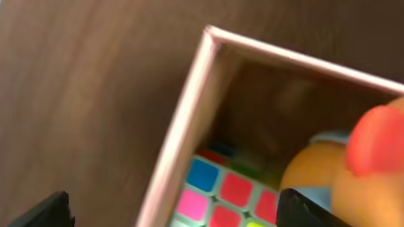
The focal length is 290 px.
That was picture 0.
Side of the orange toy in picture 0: right.
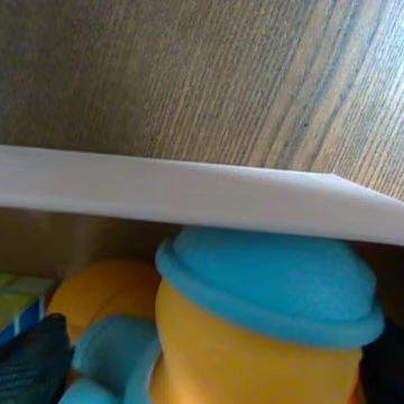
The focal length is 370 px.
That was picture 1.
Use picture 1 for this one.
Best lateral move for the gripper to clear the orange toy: right.
